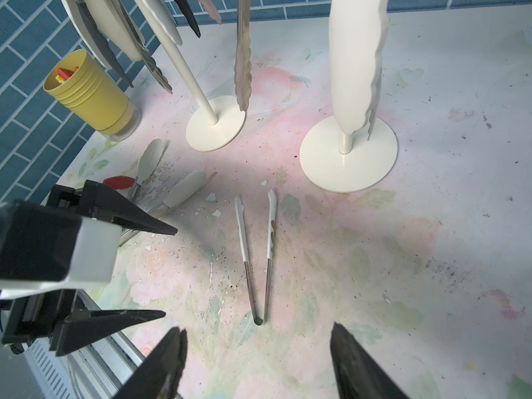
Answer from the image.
true width of the yellow cup seen at x=88, y=93 ... 105 millimetres
